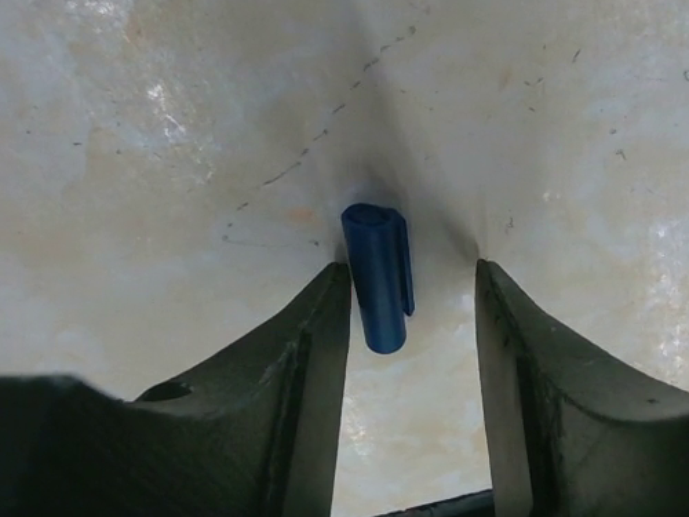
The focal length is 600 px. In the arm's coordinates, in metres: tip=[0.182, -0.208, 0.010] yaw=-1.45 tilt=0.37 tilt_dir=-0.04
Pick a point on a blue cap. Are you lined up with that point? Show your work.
Blue cap: at (376, 281)
Going straight down, the gripper lands at: (412, 275)
Offset right in the picture ≈ -0.009 m
Offset up in the picture ≈ 0.002 m
Picture right, in the arm's axes = (cos(yaw), sin(yaw)) = (cos(-1.45), sin(-1.45)) = (0.121, -0.993)
Picture up, in the arm's axes = (-sin(yaw), cos(yaw)) = (0.993, 0.121)
Move = offset right × picture right + offset up × picture up = -0.009 × (0.121, -0.993) + 0.002 × (0.993, 0.121) = (0.001, 0.009) m
Goal = tip + move = (0.182, -0.208) + (0.001, 0.009) = (0.183, -0.199) m
Length of the move = √(0.001² + 0.009²) = 0.009 m
Lined up (within 0.02 m)? 0.009 < 0.02, so yes
